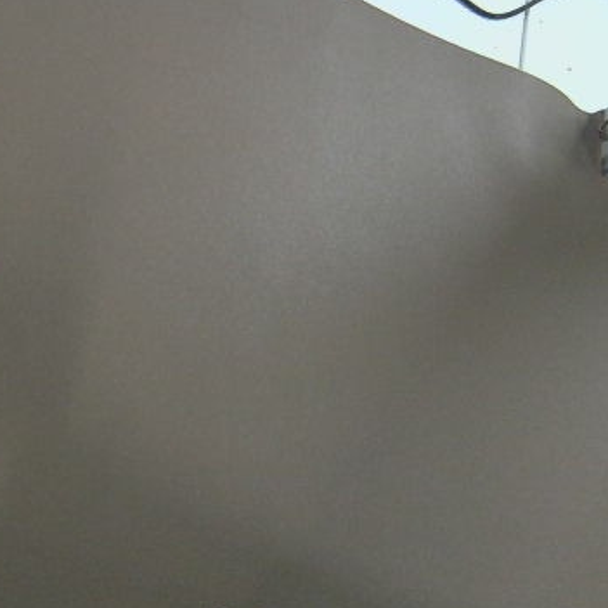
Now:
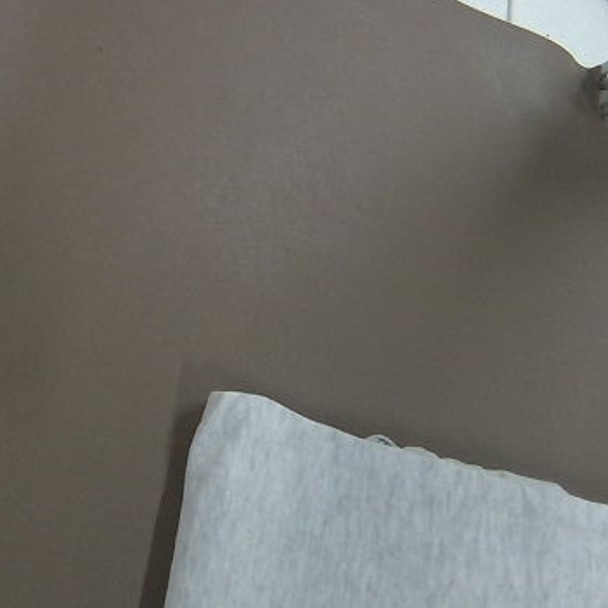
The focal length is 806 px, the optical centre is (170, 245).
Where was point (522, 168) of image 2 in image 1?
[495, 238]
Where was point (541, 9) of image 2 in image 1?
[561, 39]
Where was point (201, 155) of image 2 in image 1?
[67, 221]
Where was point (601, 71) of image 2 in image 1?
[605, 118]
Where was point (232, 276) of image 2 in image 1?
[90, 375]
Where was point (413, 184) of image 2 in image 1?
[347, 257]
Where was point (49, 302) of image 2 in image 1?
out of view
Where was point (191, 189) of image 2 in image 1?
[47, 264]
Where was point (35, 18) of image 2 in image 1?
out of view
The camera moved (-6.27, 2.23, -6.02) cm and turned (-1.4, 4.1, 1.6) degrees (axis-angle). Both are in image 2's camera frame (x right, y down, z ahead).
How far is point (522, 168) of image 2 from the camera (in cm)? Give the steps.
In image 1: (495, 238)
Lens distortion: small
Corrected for the turn = (495, 238) rotated by (1.4, -4.1, -1.6) degrees = (429, 211)
Shift in x = 429 − 522 = -93 px
Pixels from centre = 429 − 170 = 259 px
Depth = (focal length × move right − pixels from centre × move ahead) ÷ shift = (806 × (-6.27) − 259 × (-6.02)) ÷ (-93) = (-5053.62 − (-1559.18)) ÷ (-93) = -3494.44 ÷ (-93) = 37.6 cm
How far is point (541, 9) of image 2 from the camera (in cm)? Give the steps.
In image 1: (561, 39)
Lens distortion: small
Corrected for the turn = (561, 39) rotated by (1.4, -4.1, -1.6) degrees = (488, 15)
Shift in x = 488 − 541 = -53 px
Pixels from centre = 488 − 170 = 318 px
Depth = (focal length × move right − pixels from centre × move ahead) ÷ shift = (806 × (-6.27) − 318 × (-6.02)) ÷ (-53) = (-5053.62 − (-1914.36)) ÷ (-53) = -3139.26 ÷ (-53) = 59.2 cm
